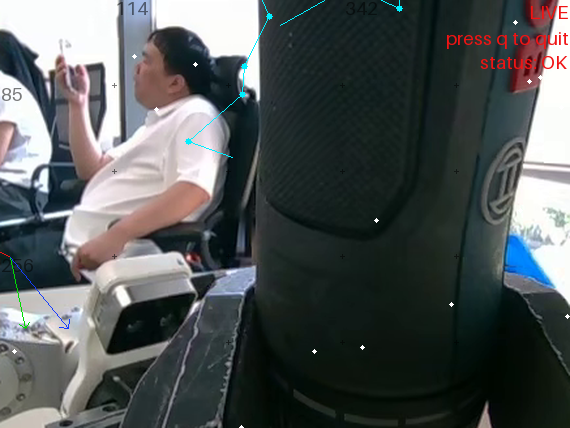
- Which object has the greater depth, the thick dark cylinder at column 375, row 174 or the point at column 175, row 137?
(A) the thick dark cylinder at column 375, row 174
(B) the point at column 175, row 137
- (B)
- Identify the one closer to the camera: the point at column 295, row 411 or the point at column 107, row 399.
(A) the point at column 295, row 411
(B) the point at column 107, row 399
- (A)
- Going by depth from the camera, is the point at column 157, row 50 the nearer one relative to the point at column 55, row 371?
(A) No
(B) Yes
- (A)
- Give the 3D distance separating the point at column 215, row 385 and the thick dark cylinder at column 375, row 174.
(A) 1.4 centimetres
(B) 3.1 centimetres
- (B)
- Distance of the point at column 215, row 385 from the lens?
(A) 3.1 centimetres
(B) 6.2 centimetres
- (B)
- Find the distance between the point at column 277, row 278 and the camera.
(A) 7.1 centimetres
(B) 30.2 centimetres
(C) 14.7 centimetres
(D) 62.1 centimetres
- (A)
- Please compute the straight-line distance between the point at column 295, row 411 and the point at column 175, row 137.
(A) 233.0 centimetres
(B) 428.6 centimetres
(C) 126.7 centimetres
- (C)
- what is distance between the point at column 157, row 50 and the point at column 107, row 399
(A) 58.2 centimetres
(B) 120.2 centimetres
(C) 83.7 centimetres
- (B)
